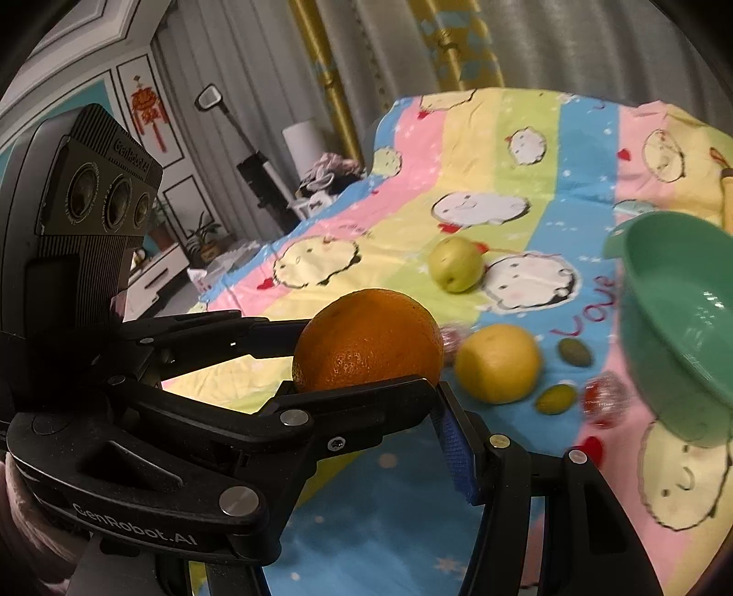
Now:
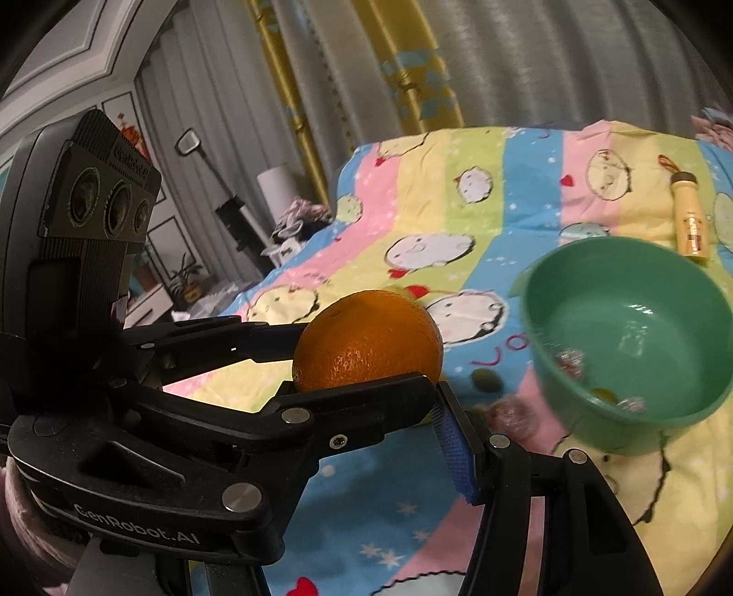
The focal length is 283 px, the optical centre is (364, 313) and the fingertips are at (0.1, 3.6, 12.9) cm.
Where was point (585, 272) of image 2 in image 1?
[659, 247]
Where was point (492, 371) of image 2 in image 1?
[578, 342]
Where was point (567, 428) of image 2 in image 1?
[655, 413]
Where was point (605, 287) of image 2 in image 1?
[676, 268]
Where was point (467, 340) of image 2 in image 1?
[541, 305]
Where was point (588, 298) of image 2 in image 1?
[659, 276]
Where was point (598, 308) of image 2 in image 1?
[670, 288]
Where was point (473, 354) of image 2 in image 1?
[551, 321]
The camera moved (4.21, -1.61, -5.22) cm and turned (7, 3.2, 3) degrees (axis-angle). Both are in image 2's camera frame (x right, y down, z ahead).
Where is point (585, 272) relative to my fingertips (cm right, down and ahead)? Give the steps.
In image 1: (659, 247)
Lens distortion: too large to triangulate
Estimated depth ≈ 21.7 cm
Right of the camera ≈ 22.1 cm
Down from the camera ≈ -4.1 cm
Offset = (right, down, depth) - fingertips = (22.1, -4.1, 21.7) - (0.1, 3.6, 12.9) = (22.0, -7.7, 8.8) cm
Is that point where the fingertips would close? no
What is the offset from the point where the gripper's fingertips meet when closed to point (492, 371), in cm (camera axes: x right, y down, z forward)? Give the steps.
In image 1: (578, 342)
Lens distortion: too large to triangulate
Estimated depth ≈ 21.7 cm
Right of the camera ≈ 10.8 cm
Down from the camera ≈ 4.9 cm
Offset = (right, down, depth) - fingertips = (10.8, 4.9, 21.7) - (0.1, 3.6, 12.9) = (10.7, 1.3, 8.8) cm
Is that point where the fingertips would close? no
